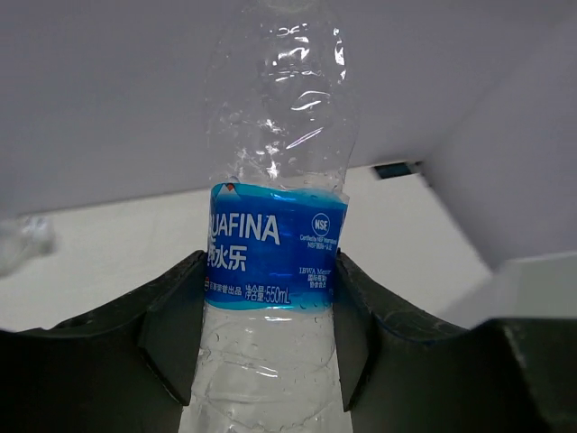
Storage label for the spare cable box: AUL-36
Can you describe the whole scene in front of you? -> A clear plastic bottle with a blue label stands upright between two black gripper fingers. Behind it is a pale surface with grey walls, and a small dark object lies near the back. A blurry, clear object is partly in view at the left edge.
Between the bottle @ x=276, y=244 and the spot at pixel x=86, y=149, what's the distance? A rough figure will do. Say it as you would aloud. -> fourteen inches
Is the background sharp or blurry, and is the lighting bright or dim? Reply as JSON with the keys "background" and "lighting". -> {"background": "blurry", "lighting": "dim"}
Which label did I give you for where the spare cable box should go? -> The spare cable box should go to AUL-36.
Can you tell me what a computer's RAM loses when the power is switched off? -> Ordinary RAM loses the data it was holding, because it needs power to keep it.
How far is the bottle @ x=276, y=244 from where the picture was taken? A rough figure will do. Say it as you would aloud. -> five inches
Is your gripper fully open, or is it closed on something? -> My gripper looks closed around an object, with a finger on each side of it.
